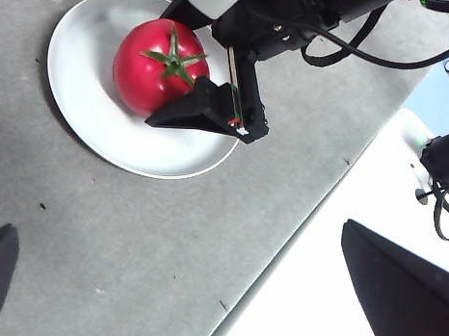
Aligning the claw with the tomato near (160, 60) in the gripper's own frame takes 0.7 in left and 0.1 in up.
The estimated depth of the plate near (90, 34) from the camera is 15.4 in.
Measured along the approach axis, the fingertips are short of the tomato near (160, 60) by 9.0 in.
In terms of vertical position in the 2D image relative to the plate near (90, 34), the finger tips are further down.
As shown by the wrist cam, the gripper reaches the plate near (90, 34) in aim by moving up.
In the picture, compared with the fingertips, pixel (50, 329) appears lower.
